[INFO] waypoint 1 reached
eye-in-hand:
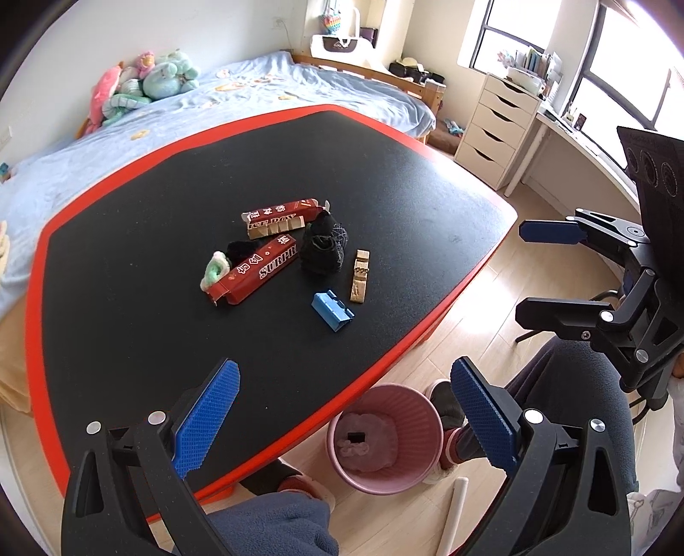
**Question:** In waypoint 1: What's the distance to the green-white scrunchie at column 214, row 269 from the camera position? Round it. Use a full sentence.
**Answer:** The z-distance from the camera to the green-white scrunchie at column 214, row 269 is 21 centimetres.

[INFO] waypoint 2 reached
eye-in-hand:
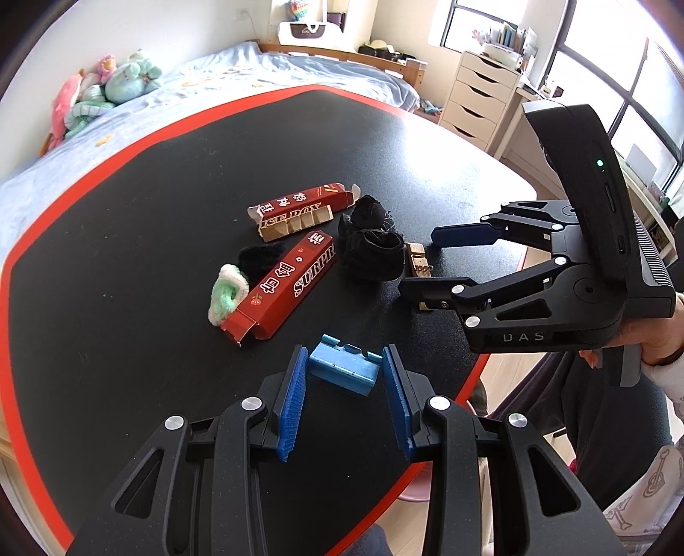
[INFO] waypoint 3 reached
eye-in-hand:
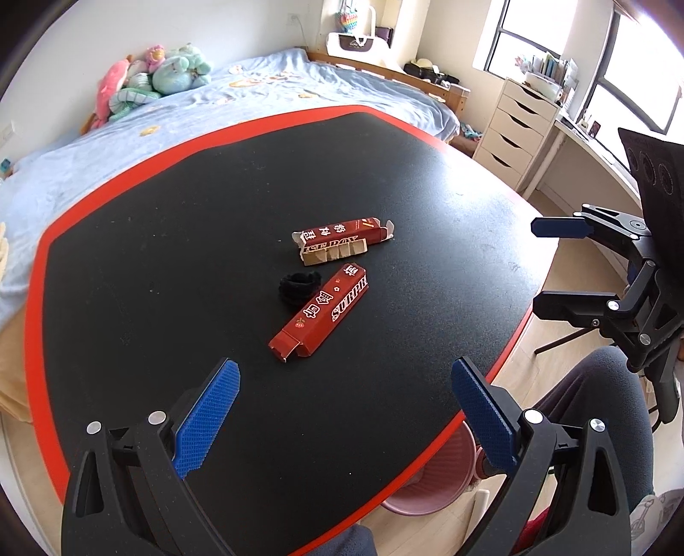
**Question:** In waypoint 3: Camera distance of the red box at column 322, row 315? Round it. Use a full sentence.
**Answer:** The red box at column 322, row 315 sits 18 centimetres from the camera.

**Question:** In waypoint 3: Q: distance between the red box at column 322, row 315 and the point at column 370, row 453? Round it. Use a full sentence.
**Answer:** The segment joining the red box at column 322, row 315 and the point at column 370, row 453 has a length of 10 centimetres.

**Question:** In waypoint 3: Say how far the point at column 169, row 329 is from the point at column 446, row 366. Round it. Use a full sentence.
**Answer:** The Euclidean distance from the point at column 169, row 329 to the point at column 446, row 366 measures 22 centimetres.

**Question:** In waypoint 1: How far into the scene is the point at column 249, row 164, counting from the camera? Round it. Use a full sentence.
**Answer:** The distance between the lens and the point at column 249, row 164 is 33 centimetres.

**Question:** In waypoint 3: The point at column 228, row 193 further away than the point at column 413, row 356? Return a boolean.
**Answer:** true

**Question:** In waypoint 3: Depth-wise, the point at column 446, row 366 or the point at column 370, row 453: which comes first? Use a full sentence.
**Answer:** Between the point at column 446, row 366 and the point at column 370, row 453, the one more in the foreground is the point at column 370, row 453.

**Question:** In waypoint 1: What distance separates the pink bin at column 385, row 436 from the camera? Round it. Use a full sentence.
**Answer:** The pink bin at column 385, row 436 appears at a camera distance of 56 centimetres.

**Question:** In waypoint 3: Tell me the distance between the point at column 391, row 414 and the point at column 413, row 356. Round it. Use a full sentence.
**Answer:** The segment joining the point at column 391, row 414 and the point at column 413, row 356 has a length of 5 centimetres.

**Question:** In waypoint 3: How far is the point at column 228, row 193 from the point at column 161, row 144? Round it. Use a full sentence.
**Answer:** distance from the point at column 228, row 193 to the point at column 161, row 144 is roughly 44 centimetres

